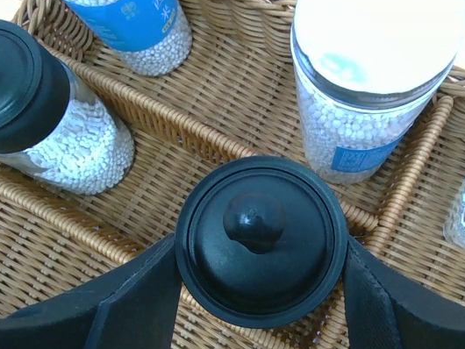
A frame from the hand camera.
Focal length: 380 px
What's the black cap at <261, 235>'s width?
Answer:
~2.4 in.
